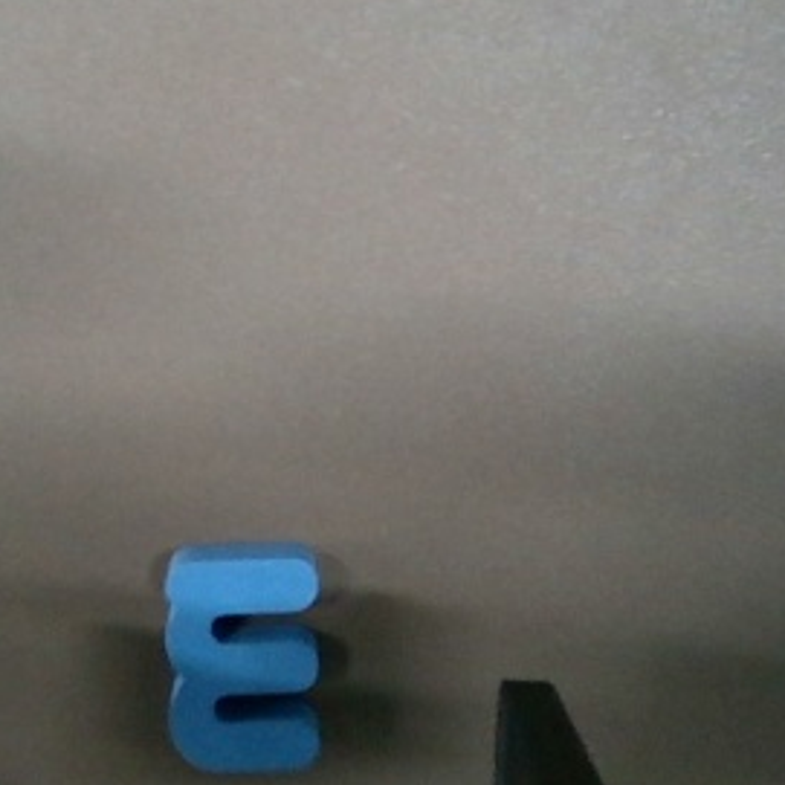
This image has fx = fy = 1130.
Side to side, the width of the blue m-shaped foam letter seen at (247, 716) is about 1 inch.
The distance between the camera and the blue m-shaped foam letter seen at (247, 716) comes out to 7 inches.
